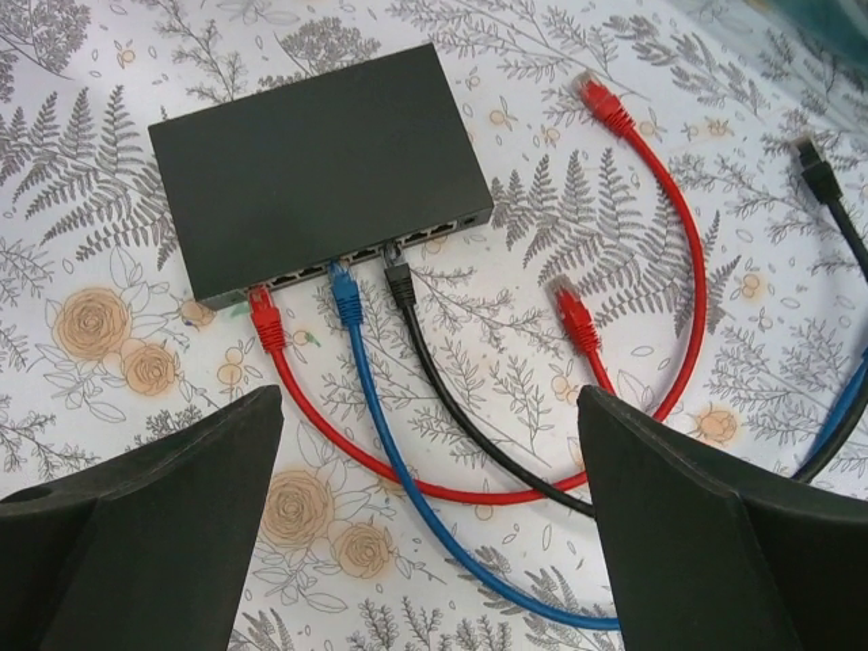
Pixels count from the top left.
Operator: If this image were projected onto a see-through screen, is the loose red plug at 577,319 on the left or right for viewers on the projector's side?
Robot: right
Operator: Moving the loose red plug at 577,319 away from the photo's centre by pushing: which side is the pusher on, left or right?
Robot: left
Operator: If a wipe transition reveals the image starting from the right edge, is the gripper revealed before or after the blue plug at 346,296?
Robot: before
